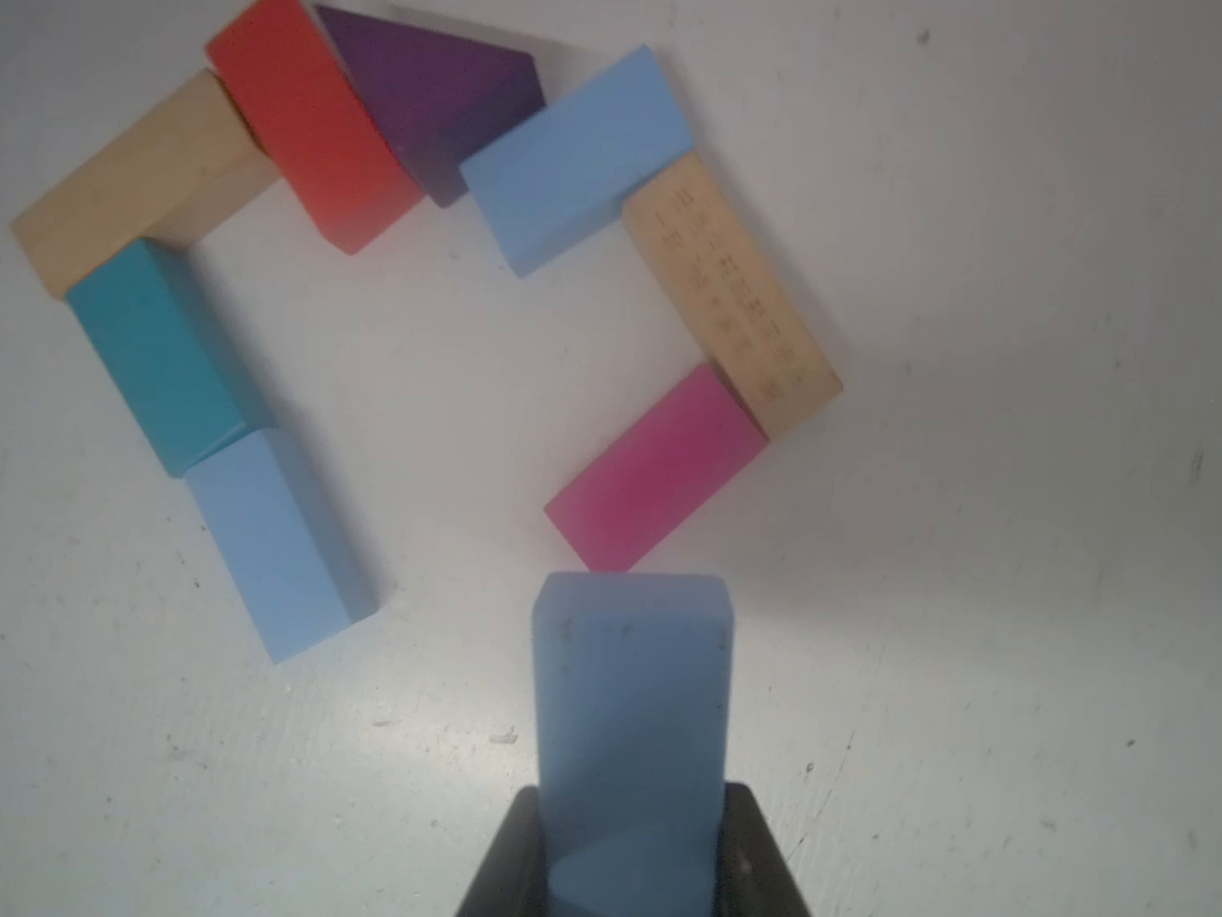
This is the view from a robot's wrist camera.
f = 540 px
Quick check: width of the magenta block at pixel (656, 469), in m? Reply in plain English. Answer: The magenta block at pixel (656, 469) has a width of 0.027 m.
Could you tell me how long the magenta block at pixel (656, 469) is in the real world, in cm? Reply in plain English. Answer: The longest measurement of the magenta block at pixel (656, 469) is around 5.7 cm.
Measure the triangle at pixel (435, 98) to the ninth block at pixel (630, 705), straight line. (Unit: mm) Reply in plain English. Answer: The 3D distance between the triangle at pixel (435, 98) and the ninth block at pixel (630, 705) comes to 139 mm.
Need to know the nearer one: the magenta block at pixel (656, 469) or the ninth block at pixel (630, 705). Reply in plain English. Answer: In the depth comparison of the magenta block at pixel (656, 469) and the ninth block at pixel (630, 705), the closer one is the ninth block.
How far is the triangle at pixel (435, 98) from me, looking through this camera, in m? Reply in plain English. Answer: The triangle at pixel (435, 98) is at a depth of 0.133 m.
